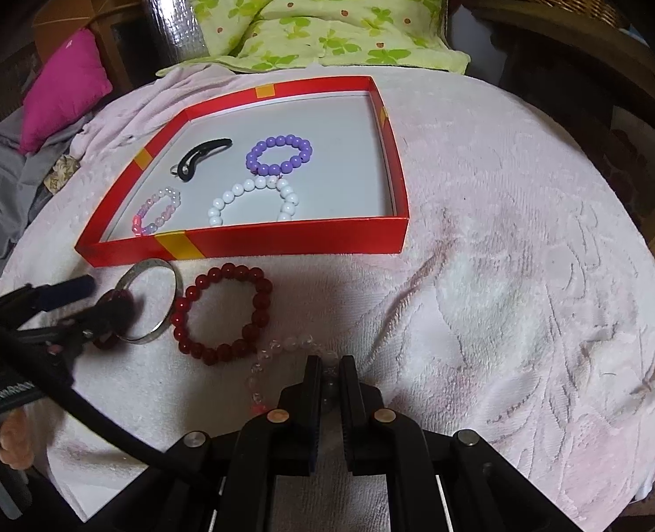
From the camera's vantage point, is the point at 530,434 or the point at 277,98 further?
the point at 277,98

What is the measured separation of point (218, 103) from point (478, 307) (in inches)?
15.25

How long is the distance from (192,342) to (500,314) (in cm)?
17.4

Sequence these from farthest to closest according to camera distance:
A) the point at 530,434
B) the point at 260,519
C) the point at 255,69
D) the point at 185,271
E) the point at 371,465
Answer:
the point at 255,69 → the point at 185,271 → the point at 530,434 → the point at 371,465 → the point at 260,519

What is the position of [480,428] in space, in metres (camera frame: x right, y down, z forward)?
(0.073, 0.074, 0.095)

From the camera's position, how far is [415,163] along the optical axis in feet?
0.70

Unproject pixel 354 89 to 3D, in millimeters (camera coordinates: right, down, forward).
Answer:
(34, -230, 293)

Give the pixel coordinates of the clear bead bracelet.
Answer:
[279,352]

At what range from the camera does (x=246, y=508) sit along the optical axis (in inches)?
1.49

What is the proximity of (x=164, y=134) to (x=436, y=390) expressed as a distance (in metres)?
0.39

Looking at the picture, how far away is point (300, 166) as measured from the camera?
20.7 centimetres

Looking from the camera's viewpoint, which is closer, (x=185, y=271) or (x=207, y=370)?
(x=207, y=370)

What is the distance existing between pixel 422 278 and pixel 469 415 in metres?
0.08

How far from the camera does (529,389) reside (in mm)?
101

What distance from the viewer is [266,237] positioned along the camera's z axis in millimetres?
147

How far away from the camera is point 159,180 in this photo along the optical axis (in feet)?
0.78

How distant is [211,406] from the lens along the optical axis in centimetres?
11.4

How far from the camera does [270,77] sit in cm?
44.7
